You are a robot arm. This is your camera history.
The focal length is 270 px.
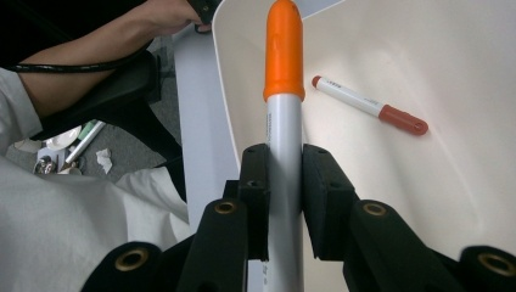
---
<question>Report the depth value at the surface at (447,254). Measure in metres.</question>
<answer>0.231</answer>
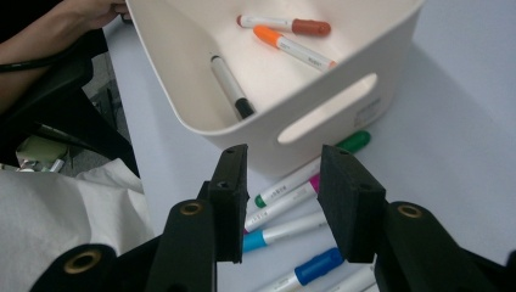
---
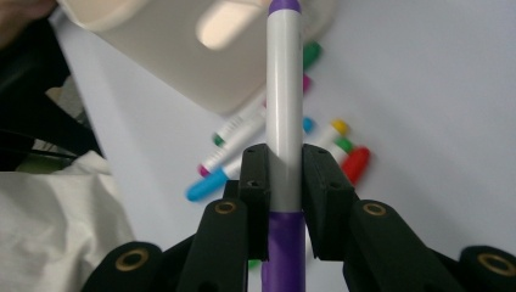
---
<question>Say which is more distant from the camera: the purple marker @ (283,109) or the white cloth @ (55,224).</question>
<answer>white cloth</answer>
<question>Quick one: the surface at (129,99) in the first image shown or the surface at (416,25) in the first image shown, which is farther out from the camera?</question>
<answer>surface at (129,99) in the first image shown</answer>
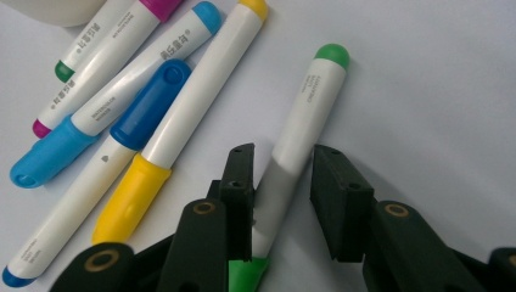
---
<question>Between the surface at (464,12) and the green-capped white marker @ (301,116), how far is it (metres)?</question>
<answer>0.079</answer>
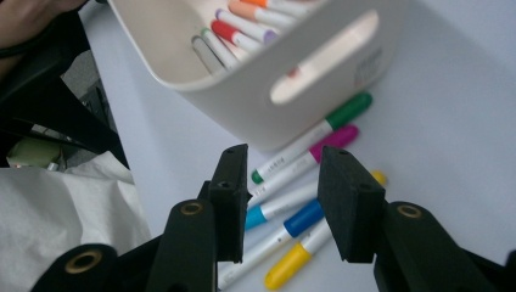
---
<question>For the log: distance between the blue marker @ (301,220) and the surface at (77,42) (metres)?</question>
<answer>0.472</answer>
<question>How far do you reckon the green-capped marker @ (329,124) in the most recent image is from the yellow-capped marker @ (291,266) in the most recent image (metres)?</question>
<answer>0.130</answer>
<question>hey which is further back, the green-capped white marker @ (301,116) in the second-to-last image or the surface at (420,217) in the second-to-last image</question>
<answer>green-capped white marker @ (301,116) in the second-to-last image</answer>
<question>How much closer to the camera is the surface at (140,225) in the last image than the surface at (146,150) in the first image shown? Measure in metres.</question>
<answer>0.910</answer>
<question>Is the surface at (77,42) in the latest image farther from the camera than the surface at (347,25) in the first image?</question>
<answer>yes</answer>
